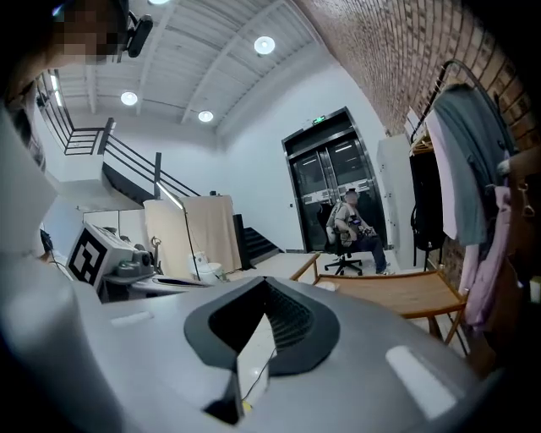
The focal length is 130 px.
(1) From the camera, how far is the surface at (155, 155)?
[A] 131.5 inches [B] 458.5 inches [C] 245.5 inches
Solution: [A] 131.5 inches
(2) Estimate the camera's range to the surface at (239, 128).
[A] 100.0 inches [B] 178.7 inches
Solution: [B] 178.7 inches
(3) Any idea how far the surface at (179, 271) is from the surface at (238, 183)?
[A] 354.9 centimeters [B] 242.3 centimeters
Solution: [A] 354.9 centimeters
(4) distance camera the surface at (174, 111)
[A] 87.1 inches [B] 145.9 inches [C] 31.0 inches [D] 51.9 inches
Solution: [B] 145.9 inches
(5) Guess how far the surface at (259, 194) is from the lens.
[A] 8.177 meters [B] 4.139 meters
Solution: [B] 4.139 meters
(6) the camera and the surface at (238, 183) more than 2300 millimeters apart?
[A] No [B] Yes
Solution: [B] Yes
